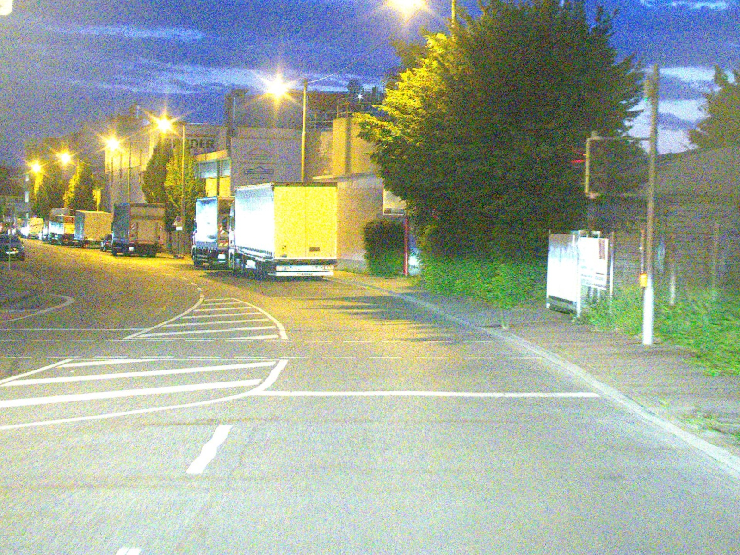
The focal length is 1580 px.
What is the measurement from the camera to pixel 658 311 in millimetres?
26497

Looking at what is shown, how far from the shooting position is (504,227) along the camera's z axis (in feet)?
146

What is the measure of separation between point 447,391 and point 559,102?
69.2 feet

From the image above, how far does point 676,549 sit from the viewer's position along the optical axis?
28.2 feet

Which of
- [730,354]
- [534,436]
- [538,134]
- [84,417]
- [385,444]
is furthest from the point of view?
[538,134]

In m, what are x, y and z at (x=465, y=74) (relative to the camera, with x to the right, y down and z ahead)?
(2.48, -5.21, 40.88)

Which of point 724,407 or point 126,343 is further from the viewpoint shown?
point 126,343

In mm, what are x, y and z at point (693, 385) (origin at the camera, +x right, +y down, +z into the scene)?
(3660, 1211, 17917)

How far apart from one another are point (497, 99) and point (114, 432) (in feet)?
84.2

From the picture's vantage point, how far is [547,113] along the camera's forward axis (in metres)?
38.3

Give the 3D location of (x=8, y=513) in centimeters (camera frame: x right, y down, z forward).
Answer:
(-216, 140, 947)

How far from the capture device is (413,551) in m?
8.40

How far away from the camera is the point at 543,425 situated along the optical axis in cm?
1493

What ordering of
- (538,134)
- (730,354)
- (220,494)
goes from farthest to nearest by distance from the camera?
(538,134) > (730,354) > (220,494)

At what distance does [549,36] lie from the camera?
3867 centimetres

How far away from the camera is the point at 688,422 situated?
14.3m

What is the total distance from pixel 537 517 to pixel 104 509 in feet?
8.62

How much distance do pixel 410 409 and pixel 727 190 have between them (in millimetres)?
27337

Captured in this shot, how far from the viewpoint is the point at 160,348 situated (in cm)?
2599

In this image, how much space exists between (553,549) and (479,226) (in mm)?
37530

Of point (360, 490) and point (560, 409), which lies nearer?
point (360, 490)

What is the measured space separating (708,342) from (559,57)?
1819 centimetres

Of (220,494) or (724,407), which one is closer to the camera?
(220,494)
